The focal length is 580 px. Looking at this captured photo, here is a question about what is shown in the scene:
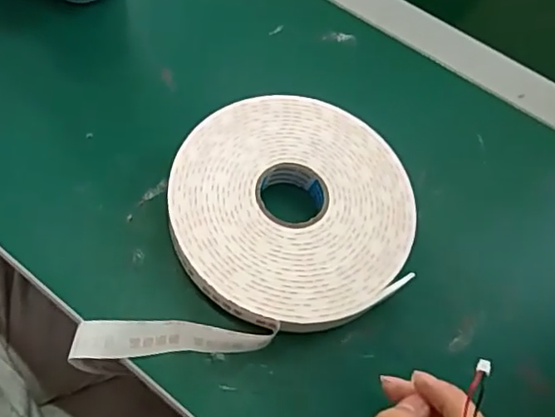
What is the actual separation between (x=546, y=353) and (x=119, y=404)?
1.107 feet

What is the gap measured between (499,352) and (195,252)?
0.579ft

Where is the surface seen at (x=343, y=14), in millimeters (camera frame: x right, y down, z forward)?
(50, -147, 444)

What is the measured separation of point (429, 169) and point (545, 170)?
83 millimetres

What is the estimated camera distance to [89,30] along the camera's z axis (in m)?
0.42

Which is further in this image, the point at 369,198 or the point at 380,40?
the point at 380,40

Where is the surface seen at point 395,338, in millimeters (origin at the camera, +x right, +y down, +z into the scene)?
(64, 71, 338)

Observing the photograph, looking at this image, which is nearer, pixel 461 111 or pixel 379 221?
pixel 379 221

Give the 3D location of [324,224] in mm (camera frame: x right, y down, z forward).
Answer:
(26, 9, 341)

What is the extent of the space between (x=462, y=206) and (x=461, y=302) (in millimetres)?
63

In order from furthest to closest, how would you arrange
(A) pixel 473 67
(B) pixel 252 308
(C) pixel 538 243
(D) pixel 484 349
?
(A) pixel 473 67, (C) pixel 538 243, (D) pixel 484 349, (B) pixel 252 308

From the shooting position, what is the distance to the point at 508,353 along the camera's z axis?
0.35 metres

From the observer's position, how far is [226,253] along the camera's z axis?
324 mm

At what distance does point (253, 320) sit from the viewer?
32.0 cm

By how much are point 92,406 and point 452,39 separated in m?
0.42

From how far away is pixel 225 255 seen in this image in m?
0.32

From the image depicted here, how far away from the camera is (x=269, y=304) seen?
31.4 cm

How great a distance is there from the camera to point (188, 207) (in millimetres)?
332

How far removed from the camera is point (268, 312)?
0.31 metres

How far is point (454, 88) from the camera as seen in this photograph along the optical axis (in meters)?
0.43

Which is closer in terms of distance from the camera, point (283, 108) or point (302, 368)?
point (302, 368)

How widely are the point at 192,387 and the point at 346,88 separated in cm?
23.3

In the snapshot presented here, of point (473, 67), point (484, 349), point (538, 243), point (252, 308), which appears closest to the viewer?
point (252, 308)
